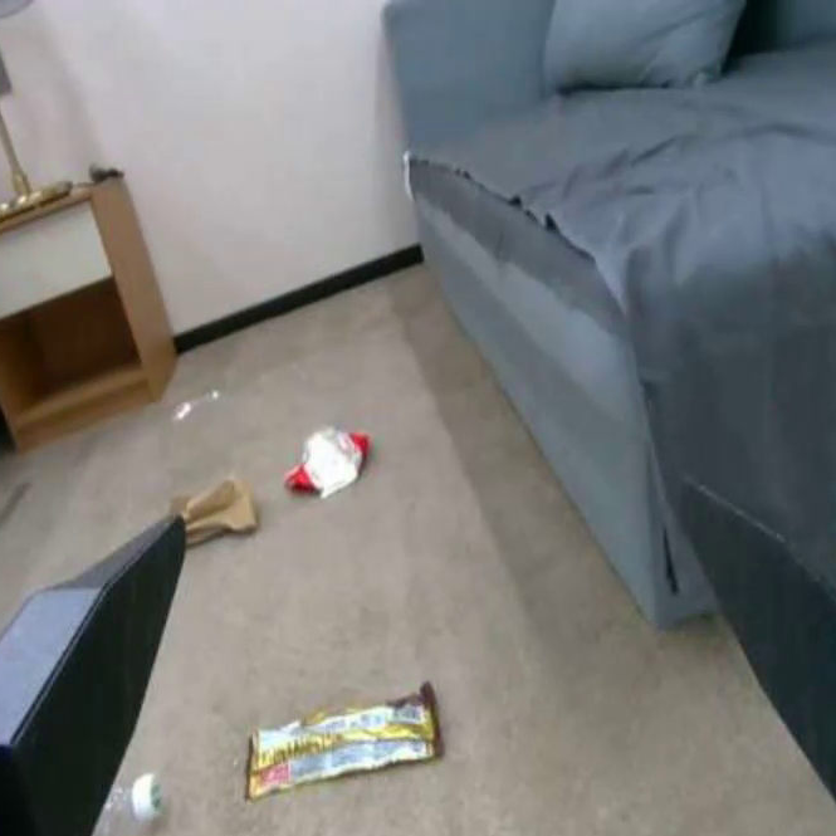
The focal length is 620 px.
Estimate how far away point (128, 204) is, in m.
1.786
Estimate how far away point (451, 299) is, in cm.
134.1
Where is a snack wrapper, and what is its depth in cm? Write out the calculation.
Pixel: (346, 742)
Edges: (247, 762), (439, 719)
Size in the image = √((439 − 247)² + (762 − 719)²) = 197 px
True size ≈ 20.3 cm
Depth = focal length × true size / size in the image = 620 × 20.3 / 197 = 63.9 cm
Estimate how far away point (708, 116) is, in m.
0.841
